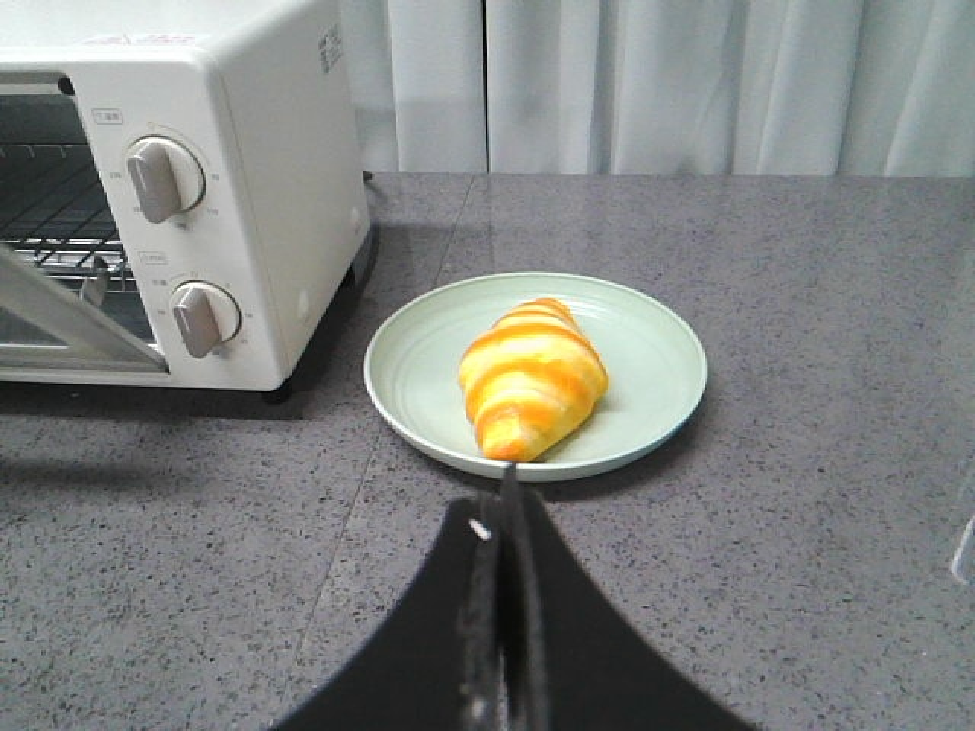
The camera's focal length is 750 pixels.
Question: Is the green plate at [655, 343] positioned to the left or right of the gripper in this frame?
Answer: right

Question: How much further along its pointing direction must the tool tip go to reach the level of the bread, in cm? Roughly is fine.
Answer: 26 cm

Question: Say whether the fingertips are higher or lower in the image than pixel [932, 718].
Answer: higher

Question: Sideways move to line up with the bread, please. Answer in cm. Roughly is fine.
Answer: right: 2 cm

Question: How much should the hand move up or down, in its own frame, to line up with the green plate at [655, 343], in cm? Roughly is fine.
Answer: down: 9 cm

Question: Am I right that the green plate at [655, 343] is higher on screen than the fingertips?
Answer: yes

